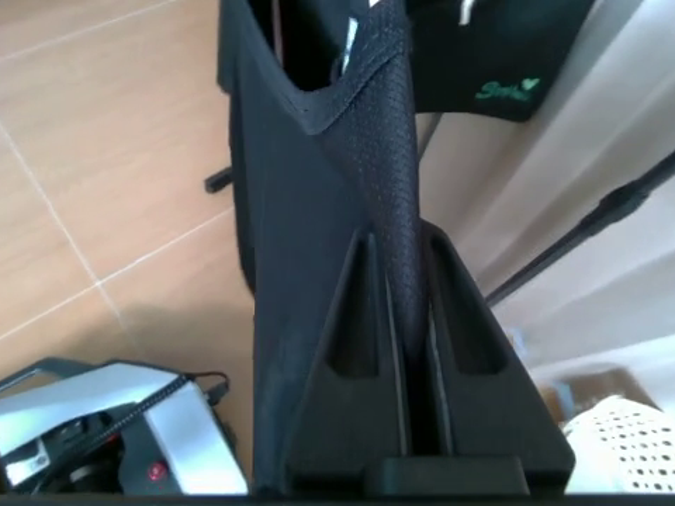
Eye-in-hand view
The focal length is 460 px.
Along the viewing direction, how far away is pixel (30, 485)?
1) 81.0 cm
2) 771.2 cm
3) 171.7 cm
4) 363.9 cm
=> 1) 81.0 cm
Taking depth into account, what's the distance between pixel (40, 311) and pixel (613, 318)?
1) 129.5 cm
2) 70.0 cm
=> 1) 129.5 cm
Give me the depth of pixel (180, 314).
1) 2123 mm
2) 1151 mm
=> 2) 1151 mm
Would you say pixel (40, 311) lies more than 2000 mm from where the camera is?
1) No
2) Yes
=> 1) No
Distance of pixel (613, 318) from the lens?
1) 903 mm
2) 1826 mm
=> 1) 903 mm
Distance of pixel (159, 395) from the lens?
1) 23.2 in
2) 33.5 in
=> 2) 33.5 in
